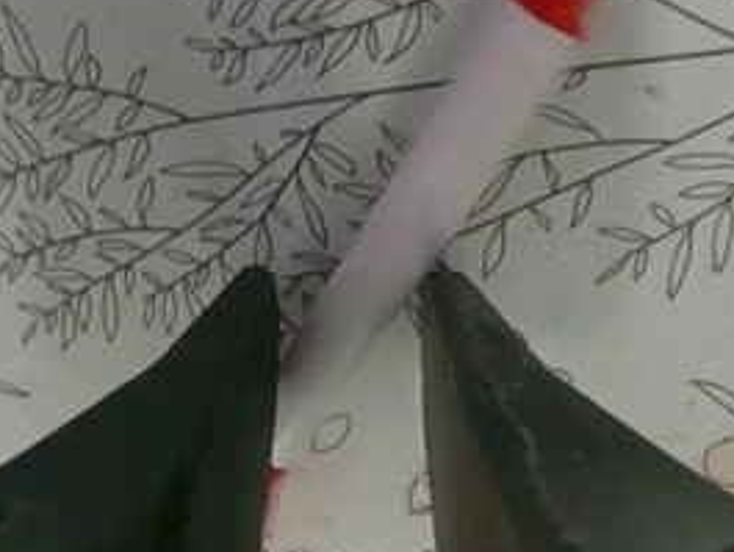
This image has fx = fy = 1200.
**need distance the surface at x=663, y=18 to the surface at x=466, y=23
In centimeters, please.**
2.2 cm.

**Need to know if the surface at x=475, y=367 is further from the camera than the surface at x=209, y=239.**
No.

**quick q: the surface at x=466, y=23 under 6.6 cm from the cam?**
No.

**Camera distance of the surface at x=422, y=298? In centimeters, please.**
14.2 cm.

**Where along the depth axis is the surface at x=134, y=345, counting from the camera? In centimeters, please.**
16.1 cm.

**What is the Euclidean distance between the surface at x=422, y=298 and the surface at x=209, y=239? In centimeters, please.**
2.9 cm.

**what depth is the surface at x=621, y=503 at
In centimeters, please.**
8.1 cm.

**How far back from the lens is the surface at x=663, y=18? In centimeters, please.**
13.4 cm.

